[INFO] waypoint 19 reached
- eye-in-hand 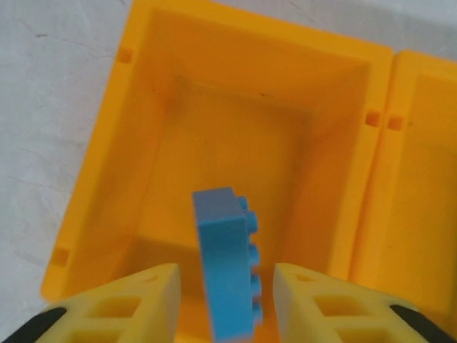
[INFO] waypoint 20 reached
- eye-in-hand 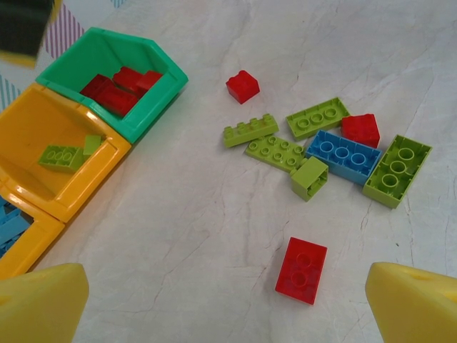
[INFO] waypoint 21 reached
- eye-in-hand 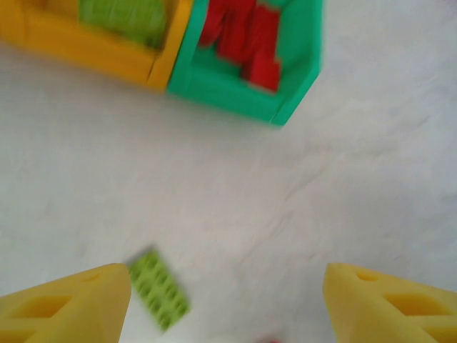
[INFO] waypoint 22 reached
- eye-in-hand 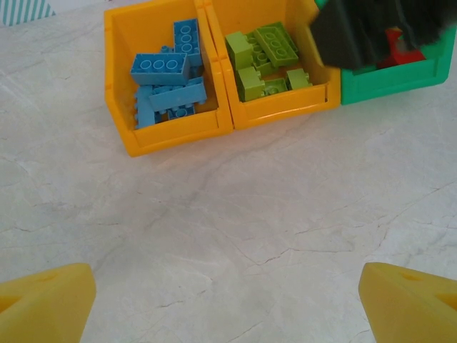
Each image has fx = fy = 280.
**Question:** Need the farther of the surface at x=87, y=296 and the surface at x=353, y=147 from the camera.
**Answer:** the surface at x=353, y=147

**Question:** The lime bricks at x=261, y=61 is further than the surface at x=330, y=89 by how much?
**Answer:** around 2 in

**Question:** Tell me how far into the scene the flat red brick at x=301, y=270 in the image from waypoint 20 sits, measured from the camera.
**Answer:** around 9 in

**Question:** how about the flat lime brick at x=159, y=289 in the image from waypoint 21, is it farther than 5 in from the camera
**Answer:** yes

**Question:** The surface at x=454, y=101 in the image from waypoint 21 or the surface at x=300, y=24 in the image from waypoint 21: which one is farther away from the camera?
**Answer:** the surface at x=454, y=101 in the image from waypoint 21

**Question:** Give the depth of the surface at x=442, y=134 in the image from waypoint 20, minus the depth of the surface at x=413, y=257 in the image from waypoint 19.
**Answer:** 3 in

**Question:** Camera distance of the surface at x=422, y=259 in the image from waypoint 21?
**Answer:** around 15 in

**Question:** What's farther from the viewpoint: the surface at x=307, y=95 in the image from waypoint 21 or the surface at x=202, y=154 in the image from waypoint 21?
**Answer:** the surface at x=307, y=95 in the image from waypoint 21

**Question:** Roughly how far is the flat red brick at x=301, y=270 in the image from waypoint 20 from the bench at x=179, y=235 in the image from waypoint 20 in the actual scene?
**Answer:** around 5 in

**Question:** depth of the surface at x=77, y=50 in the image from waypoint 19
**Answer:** around 8 in

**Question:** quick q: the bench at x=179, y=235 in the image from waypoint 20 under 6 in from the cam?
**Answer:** no

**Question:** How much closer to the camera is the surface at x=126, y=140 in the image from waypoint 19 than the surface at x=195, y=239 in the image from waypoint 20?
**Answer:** 6 in

